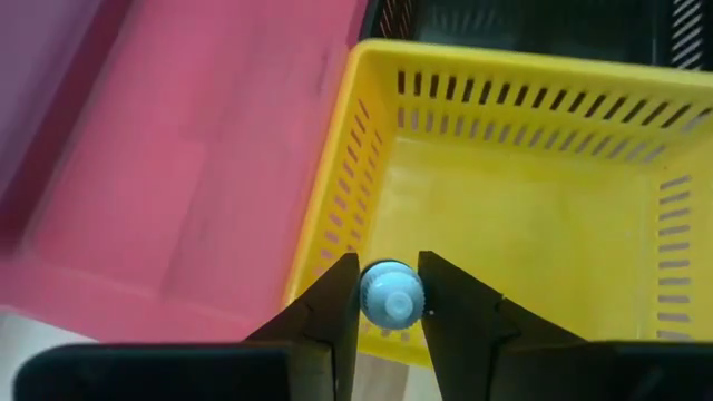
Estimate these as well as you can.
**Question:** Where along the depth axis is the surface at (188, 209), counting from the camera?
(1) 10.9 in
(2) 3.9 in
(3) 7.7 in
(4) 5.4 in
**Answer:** (3)

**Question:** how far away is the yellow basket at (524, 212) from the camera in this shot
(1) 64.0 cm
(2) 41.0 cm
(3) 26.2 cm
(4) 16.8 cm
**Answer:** (4)

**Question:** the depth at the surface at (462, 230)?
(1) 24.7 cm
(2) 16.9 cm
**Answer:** (2)

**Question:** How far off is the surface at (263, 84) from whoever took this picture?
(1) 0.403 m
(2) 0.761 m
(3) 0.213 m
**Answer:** (3)

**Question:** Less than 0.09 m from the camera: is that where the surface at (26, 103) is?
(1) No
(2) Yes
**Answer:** (1)

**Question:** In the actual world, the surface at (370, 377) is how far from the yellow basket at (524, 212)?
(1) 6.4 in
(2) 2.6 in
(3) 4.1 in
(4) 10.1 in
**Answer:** (3)

